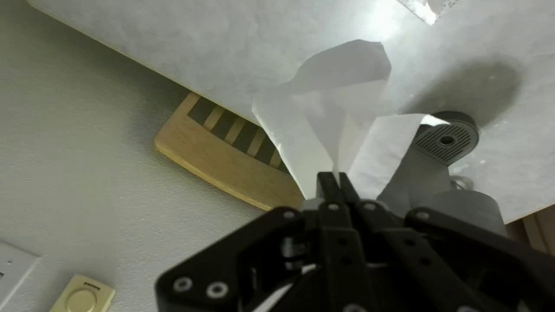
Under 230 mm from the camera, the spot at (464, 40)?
No
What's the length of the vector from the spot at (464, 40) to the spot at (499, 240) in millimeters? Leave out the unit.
519
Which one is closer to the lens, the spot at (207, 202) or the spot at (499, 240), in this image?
spot at (499, 240)
